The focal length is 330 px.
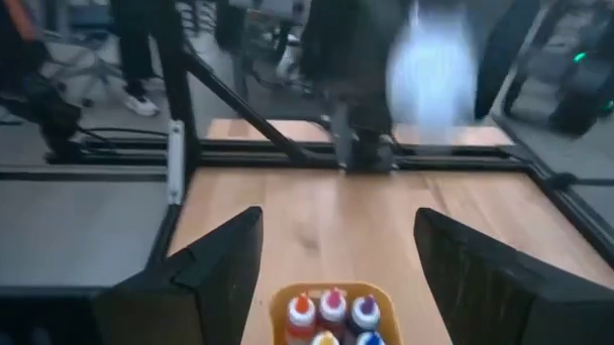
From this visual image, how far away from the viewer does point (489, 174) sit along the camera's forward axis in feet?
2.388

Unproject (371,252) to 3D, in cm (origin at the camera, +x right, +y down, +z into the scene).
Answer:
(10.5, 13.2, 53.7)

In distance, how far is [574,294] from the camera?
5.8cm

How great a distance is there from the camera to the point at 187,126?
627 millimetres

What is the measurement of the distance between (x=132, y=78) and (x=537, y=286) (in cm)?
298.6

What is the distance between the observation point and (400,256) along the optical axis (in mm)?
535

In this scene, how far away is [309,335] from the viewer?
358 mm

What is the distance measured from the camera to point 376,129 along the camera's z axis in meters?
0.663

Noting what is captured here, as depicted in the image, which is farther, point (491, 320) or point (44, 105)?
point (44, 105)

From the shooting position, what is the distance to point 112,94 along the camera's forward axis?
2735mm

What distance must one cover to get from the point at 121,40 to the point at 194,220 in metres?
2.441

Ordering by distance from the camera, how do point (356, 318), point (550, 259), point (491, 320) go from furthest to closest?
point (550, 259) > point (356, 318) > point (491, 320)

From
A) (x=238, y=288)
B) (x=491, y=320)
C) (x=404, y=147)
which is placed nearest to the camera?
(x=491, y=320)

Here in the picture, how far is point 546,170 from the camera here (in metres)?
0.701

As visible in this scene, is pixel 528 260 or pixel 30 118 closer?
pixel 528 260

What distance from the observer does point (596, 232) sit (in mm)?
586

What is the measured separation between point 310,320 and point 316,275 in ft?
0.500

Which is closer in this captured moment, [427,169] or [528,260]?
[528,260]

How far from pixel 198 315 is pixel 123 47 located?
2902 mm

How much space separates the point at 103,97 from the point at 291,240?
2.828 m

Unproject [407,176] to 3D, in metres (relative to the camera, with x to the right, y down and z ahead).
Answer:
(0.215, 0.008, 0.703)

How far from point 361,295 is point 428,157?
0.434 metres

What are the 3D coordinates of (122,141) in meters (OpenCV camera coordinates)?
(-0.393, -0.066, 0.695)
